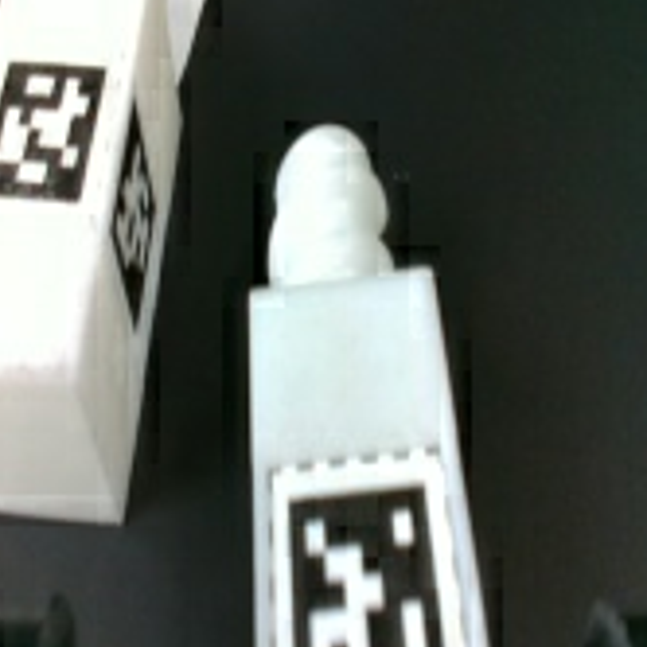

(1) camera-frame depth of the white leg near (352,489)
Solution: Roughly 86 mm from the viewpoint.
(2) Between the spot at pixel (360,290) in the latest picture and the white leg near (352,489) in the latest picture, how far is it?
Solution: Best guess: 19 mm.
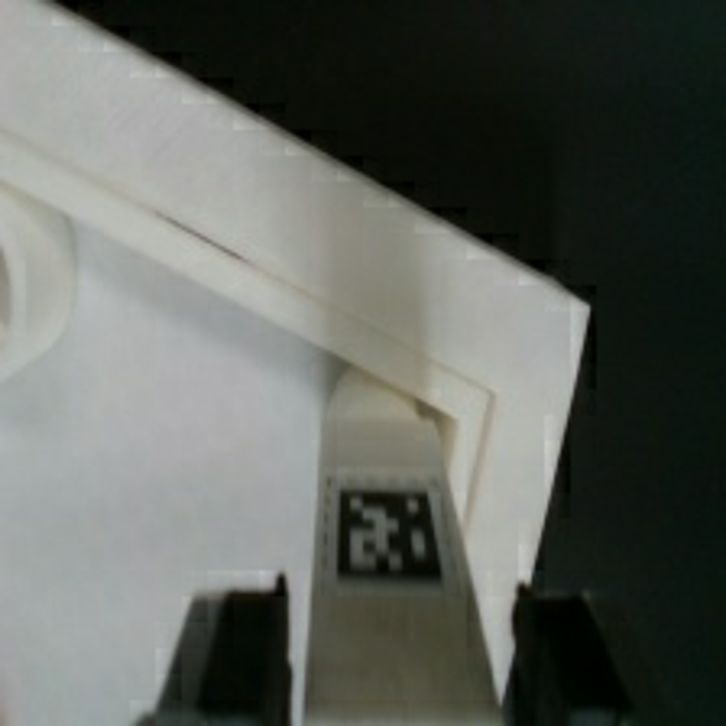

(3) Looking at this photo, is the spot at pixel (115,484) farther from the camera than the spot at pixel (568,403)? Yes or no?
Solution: Yes
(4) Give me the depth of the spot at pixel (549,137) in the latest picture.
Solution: It's about 161 mm away.
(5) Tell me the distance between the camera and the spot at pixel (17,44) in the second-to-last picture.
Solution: Looks like 118 mm.
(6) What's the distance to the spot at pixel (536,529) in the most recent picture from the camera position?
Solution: About 148 mm.
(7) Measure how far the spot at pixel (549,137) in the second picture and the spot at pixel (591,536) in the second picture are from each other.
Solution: Straight line: 79 mm.
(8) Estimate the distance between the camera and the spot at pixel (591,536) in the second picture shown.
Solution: Its depth is about 179 mm.
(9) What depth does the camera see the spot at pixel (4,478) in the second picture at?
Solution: 169 mm from the camera.
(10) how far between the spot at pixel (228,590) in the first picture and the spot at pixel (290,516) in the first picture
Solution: Straight line: 35 mm.
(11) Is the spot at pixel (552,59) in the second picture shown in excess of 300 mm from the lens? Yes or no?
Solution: No
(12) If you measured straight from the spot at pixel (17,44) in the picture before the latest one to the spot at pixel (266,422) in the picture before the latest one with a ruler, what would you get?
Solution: The distance is about 71 mm.
